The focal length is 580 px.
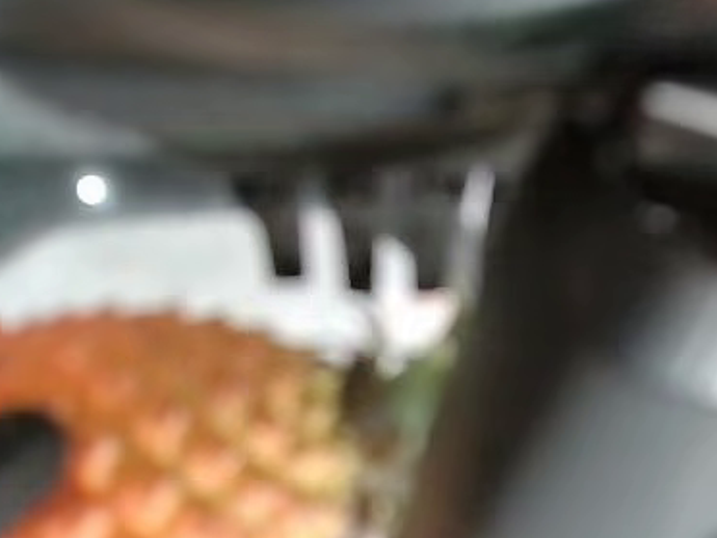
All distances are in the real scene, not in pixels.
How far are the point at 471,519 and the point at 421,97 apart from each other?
0.049 m

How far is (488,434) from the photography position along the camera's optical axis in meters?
0.064

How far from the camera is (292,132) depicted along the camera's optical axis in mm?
70

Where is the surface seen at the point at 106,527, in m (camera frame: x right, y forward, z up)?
(-0.053, 0.122, -0.055)

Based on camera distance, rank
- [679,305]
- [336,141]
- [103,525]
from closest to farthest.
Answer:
[679,305]
[336,141]
[103,525]

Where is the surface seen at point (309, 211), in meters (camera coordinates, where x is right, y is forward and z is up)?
(-0.012, 0.151, 0.014)

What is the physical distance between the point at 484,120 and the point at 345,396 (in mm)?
102

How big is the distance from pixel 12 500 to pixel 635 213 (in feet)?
0.415

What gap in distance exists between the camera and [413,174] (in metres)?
0.114

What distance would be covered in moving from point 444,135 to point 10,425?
0.107 meters

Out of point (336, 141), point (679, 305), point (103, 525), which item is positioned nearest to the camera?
point (679, 305)

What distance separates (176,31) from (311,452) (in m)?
0.113

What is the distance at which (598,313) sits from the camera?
0.051 m

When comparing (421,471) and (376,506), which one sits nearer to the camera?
(421,471)

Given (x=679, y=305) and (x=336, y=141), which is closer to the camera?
(x=679, y=305)

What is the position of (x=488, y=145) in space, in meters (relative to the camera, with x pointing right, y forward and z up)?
(0.016, 0.072, 0.015)

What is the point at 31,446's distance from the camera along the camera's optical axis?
121mm

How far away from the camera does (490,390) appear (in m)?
0.063

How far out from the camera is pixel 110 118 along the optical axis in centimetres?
6.7

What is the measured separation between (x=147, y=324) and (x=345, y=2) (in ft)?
0.396

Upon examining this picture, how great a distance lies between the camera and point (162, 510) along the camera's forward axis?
0.126 meters

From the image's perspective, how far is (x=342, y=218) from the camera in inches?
6.09
